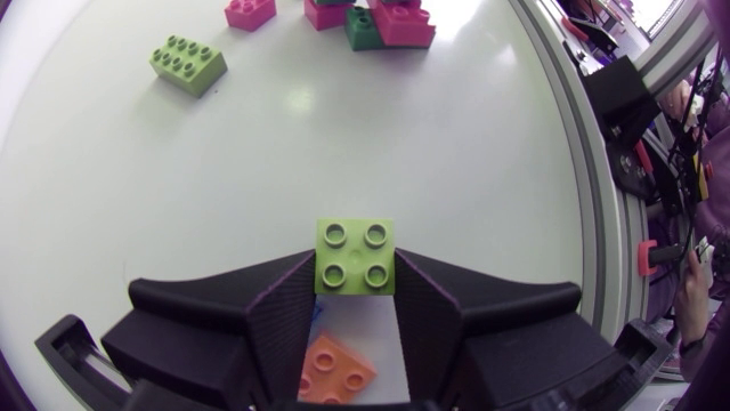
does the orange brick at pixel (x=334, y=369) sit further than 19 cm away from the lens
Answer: Nope
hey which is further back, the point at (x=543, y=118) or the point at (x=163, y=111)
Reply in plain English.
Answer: The point at (x=543, y=118) is the farther one.
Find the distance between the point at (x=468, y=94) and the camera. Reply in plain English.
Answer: 16.8 cm.
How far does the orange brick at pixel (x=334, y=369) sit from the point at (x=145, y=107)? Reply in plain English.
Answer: Roughly 20.8 cm.
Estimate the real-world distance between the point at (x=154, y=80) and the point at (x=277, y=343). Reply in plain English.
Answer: ~21.2 cm
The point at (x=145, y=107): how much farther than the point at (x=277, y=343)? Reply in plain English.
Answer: My estimate is 9.2 cm.
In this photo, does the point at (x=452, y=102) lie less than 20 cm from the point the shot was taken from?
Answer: Yep
